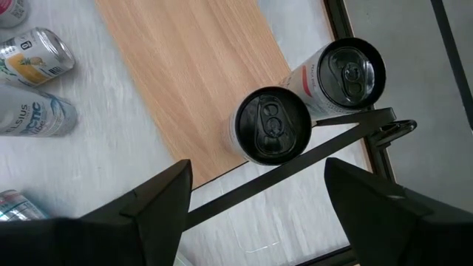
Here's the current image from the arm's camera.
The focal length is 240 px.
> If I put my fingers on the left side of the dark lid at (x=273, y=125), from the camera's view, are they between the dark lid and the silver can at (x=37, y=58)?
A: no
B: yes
B
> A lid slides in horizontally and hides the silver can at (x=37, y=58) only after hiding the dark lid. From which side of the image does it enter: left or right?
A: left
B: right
B
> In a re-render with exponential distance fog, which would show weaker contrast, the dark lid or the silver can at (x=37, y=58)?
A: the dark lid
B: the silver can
B
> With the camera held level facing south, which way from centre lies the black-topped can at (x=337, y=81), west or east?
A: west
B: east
A
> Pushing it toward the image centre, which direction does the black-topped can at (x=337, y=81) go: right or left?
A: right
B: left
B
